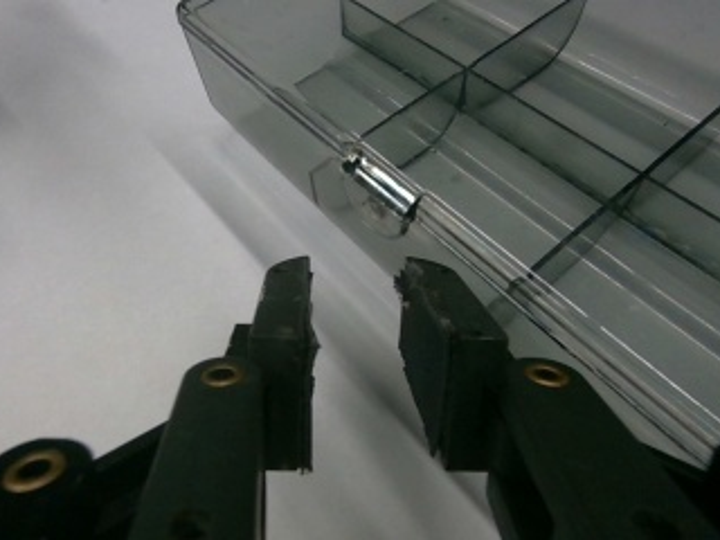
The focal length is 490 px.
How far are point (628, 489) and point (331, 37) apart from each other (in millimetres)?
182

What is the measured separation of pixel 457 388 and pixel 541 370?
13 millimetres

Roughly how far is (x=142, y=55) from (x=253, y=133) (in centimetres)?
9.5

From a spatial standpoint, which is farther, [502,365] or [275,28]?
[275,28]

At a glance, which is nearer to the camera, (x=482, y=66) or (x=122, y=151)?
(x=482, y=66)

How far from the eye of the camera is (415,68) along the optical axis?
0.592ft

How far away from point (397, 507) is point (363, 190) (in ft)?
0.242

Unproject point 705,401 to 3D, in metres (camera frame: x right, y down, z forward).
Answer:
(0.083, 0.032, 0.125)

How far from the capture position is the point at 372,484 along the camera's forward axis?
117mm

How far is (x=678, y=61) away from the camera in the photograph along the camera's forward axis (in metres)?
0.185

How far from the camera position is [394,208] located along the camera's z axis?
0.105 meters

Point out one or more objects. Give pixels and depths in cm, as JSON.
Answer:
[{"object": "compartment box", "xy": [561, 192], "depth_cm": 15.7}, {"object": "small latch", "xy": [383, 190], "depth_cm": 10.5}]

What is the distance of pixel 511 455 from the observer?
6.8cm

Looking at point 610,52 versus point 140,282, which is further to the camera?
point 610,52

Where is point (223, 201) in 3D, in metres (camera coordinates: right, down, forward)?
(-0.047, -0.024, 0.164)

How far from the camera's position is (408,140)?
0.161 m

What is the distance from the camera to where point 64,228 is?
160 millimetres

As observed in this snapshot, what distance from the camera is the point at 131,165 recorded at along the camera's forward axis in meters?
0.175
